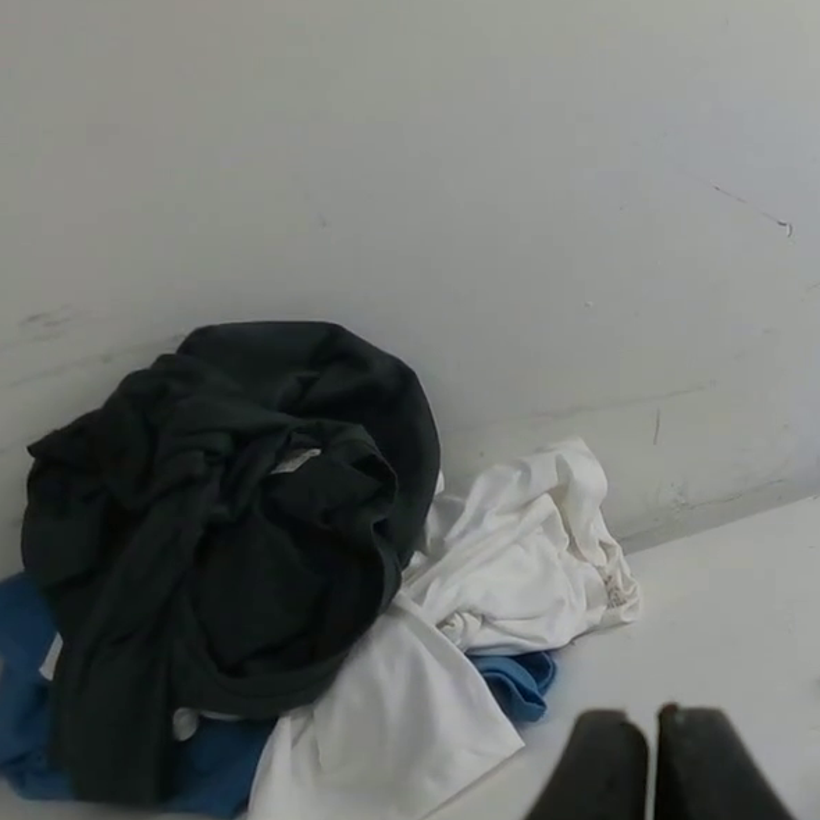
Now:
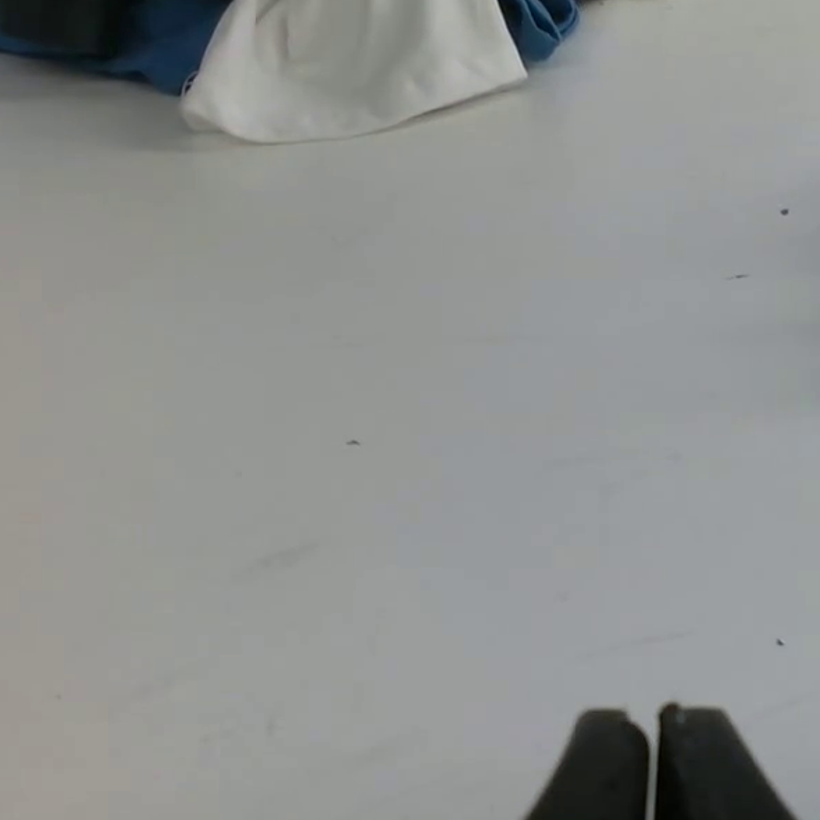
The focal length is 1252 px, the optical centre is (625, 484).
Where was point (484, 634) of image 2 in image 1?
out of view
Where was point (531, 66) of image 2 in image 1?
[525, 731]
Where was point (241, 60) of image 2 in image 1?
[283, 789]
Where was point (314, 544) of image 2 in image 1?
out of view
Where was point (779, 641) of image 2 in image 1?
out of view
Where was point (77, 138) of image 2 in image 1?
out of view
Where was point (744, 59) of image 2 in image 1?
[701, 681]
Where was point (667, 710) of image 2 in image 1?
on the gripper
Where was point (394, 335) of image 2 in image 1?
out of view
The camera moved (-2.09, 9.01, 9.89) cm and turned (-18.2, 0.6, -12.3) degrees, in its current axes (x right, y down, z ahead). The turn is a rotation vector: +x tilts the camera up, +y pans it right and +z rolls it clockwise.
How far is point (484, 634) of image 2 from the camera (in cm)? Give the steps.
Match in image 1: out of view, so can't triangulate
Depth ~ 30.6 cm
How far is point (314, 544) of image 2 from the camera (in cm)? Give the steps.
Match in image 1: out of view, so can't triangulate
Depth ~ 33.4 cm
